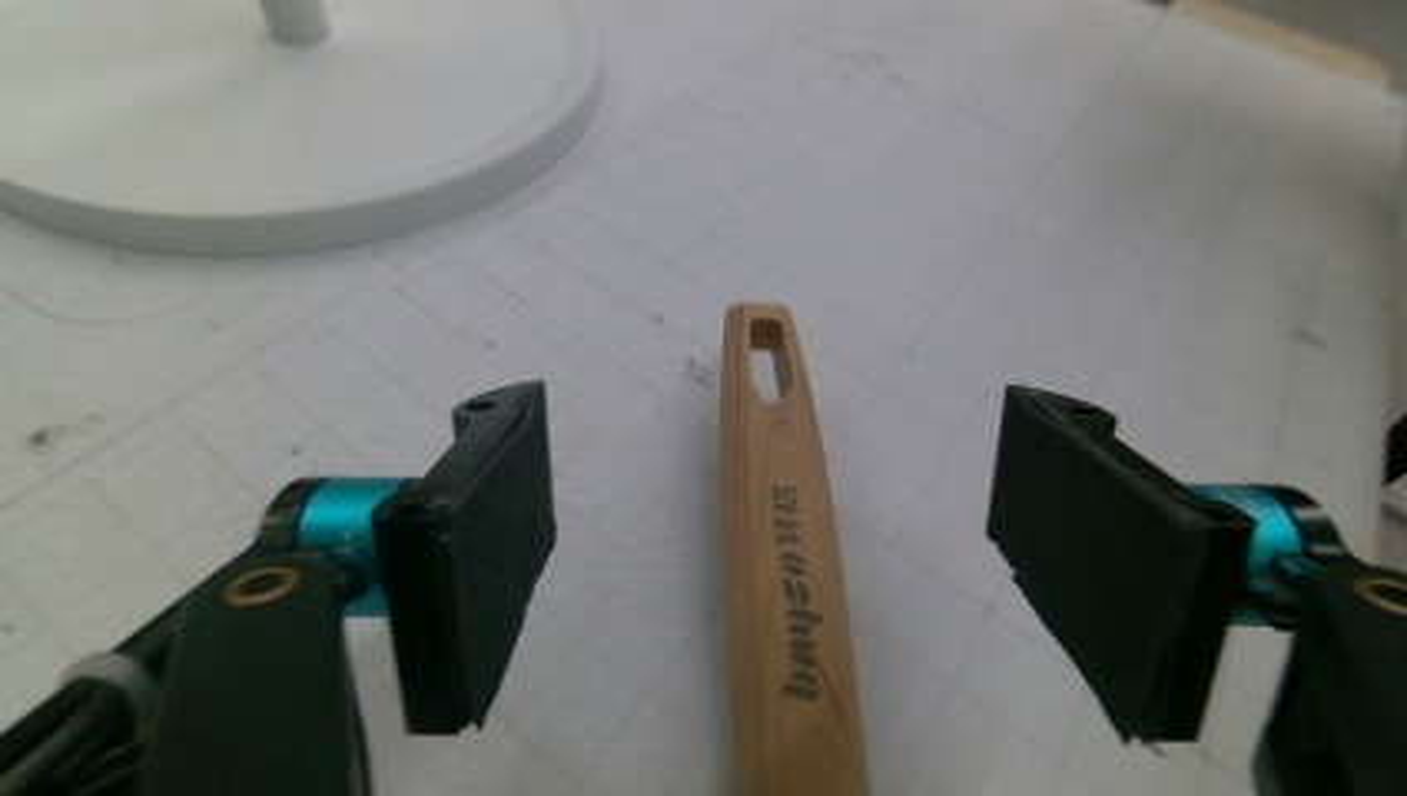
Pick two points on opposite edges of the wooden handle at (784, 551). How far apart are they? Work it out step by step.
Physical span ≈ 2.2 cm
Edge pixels: (723, 557), (839, 546)
Span in the image = √((839 - 723)² + (557 - 546)²) = 117 px
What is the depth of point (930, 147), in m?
0.269
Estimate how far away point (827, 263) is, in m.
0.221
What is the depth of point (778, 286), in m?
0.212
